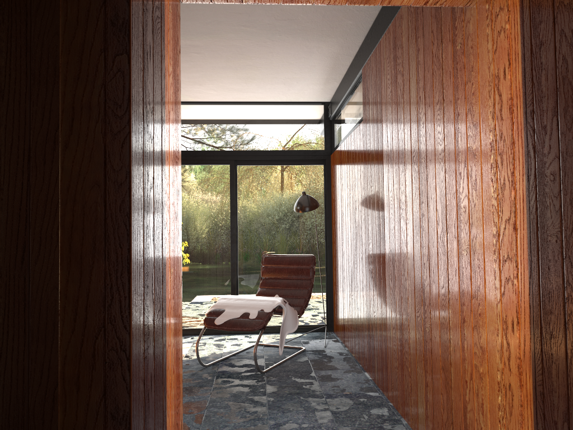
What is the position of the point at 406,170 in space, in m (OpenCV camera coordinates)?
(0.67, -0.25, 2.78)

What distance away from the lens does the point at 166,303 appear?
1.48 meters

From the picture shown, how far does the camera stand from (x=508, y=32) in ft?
5.41

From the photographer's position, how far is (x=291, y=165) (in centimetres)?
562

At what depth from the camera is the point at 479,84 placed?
1.86 metres

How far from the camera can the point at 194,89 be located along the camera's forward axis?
508 cm

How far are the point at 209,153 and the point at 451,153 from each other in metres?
3.73

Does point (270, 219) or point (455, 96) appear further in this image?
point (270, 219)

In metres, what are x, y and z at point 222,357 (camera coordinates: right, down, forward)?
(-0.55, 1.24, 4.33)

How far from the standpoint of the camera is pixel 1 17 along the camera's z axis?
1.66m

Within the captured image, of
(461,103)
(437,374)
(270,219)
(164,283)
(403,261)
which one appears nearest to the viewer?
(164,283)

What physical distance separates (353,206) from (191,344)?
216cm

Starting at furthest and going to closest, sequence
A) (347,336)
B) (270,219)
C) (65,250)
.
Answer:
1. (270,219)
2. (347,336)
3. (65,250)

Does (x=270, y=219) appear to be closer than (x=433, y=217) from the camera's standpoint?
No

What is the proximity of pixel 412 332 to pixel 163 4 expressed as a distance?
2.06 meters

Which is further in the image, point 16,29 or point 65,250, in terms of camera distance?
point 16,29

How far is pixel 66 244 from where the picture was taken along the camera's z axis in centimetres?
106

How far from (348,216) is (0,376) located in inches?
132

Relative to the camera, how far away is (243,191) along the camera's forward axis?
557 centimetres

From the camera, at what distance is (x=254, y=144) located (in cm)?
555

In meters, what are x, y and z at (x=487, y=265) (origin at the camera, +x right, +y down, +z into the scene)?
(0.74, 0.19, 1.82)

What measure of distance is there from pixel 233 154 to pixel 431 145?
3400 millimetres

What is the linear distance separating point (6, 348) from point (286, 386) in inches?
89.4
